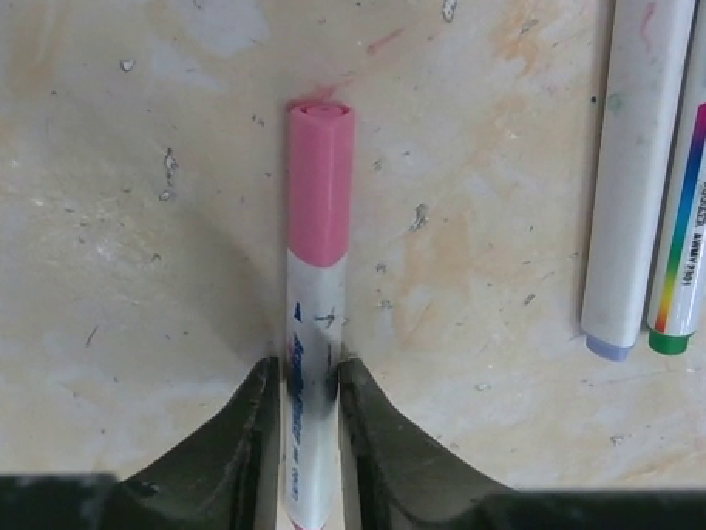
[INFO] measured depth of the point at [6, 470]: 0.154 meters.
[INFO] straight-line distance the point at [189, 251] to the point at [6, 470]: 0.086 meters.
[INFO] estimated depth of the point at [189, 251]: 0.129 meters.
